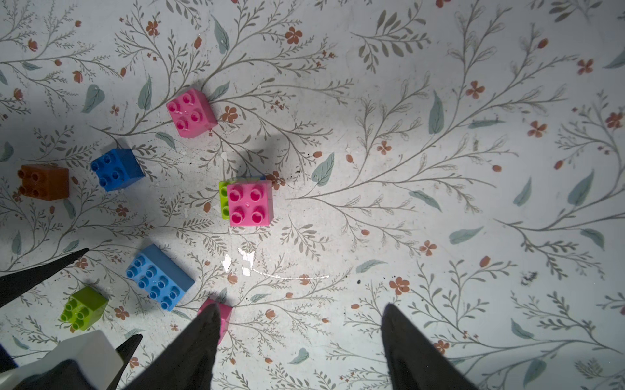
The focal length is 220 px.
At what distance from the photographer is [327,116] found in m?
0.209

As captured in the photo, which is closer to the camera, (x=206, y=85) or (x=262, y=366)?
(x=206, y=85)

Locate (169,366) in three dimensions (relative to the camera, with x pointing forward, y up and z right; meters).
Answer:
(0.063, -0.047, -0.038)

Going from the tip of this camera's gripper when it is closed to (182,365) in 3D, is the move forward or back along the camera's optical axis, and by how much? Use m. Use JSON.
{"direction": "back", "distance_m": 0.028}

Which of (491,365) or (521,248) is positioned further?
(491,365)

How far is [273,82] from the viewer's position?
0.686ft

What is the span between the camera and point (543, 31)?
0.591ft

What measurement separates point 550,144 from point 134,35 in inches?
15.76

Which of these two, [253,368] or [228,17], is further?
[253,368]

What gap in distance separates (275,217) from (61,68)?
0.877 feet

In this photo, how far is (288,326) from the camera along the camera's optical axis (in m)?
0.248

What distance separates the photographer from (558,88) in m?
0.185

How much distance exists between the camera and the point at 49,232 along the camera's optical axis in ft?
0.860

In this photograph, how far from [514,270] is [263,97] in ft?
0.954

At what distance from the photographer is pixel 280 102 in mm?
211

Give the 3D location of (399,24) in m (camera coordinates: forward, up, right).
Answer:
(0.191, 0.136, 0.084)

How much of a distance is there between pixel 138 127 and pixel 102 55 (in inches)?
2.91

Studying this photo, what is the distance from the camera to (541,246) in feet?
0.678

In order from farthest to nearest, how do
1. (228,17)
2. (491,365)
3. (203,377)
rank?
1. (491,365)
2. (228,17)
3. (203,377)

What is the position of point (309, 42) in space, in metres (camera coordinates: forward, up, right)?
(0.200, 0.127, 0.005)

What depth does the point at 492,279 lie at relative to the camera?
21.6 cm

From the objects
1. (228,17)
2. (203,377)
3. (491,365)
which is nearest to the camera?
(203,377)

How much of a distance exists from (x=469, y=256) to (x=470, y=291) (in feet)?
0.115

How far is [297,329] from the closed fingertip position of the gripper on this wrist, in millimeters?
180

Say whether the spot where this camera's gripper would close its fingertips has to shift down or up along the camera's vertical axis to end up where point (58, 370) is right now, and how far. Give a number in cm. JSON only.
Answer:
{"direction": "down", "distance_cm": 3.8}

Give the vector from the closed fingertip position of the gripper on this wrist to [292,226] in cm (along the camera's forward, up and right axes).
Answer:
(13.5, 1.6, -1.3)

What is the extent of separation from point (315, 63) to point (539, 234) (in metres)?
0.258
